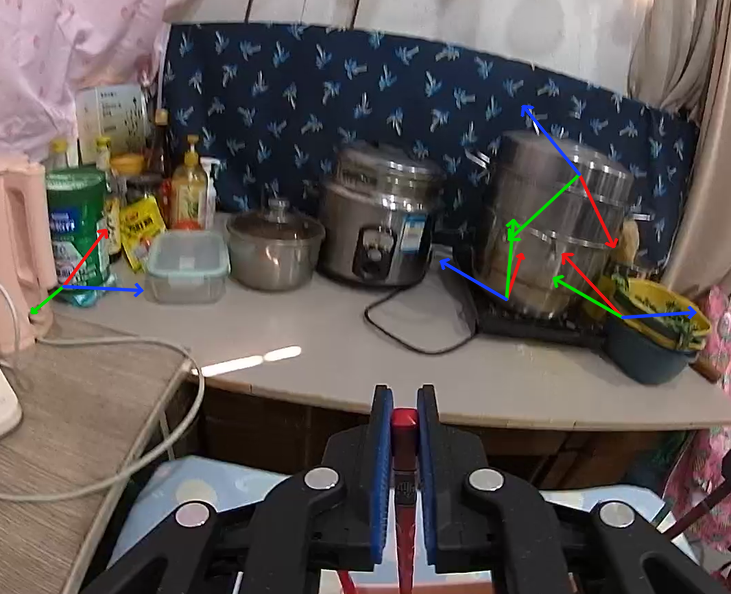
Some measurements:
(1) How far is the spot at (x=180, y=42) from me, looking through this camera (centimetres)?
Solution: 86.1 cm
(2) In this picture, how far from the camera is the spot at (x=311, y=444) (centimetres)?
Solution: 73.9 cm
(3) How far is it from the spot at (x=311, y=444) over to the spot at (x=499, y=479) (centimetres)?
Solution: 71.7 cm
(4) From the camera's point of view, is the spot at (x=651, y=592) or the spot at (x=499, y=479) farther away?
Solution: the spot at (x=499, y=479)
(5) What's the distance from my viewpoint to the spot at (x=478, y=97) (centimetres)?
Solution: 89.7 cm
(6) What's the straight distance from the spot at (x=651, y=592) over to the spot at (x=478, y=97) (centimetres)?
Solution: 102.8 cm
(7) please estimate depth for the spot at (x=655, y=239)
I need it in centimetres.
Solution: 91.3 cm
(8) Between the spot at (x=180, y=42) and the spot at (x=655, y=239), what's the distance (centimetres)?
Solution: 134.5 cm
